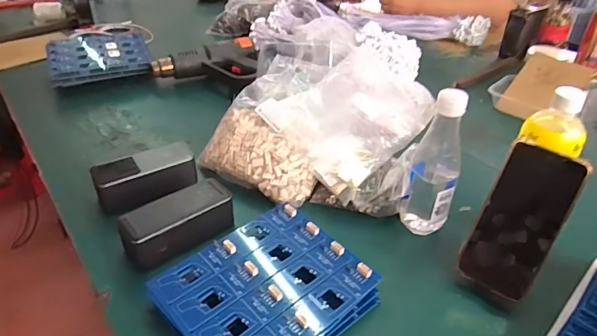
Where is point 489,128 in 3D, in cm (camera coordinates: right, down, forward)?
(37.6, -7.9, 82.7)

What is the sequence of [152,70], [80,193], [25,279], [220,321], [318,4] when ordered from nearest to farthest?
[220,321], [80,193], [152,70], [318,4], [25,279]

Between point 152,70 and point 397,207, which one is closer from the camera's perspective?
point 397,207

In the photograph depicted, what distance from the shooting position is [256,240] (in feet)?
1.644

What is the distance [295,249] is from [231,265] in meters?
0.074

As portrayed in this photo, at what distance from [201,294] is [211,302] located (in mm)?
15

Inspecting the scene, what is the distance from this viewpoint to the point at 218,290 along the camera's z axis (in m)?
0.448

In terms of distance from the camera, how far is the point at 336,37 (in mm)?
799

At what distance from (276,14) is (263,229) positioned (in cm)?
69.7

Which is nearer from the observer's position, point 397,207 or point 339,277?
point 339,277

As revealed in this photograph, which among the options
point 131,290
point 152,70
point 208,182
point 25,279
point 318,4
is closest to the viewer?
point 131,290

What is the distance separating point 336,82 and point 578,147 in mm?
352

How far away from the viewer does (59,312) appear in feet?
4.623

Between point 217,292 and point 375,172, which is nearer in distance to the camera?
point 217,292

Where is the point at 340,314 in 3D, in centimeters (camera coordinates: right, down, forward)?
(4.3, 14.9, 43.1)

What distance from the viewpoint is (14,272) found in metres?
1.498

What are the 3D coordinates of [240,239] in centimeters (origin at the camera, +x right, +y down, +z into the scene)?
(-6.7, 8.4, 50.1)

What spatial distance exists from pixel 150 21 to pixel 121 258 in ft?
3.233

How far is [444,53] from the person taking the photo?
1.070 metres

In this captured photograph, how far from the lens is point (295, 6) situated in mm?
1055

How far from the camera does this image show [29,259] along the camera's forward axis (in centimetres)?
152.5

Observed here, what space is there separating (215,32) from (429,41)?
564 millimetres

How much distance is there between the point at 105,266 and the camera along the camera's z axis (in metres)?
0.496
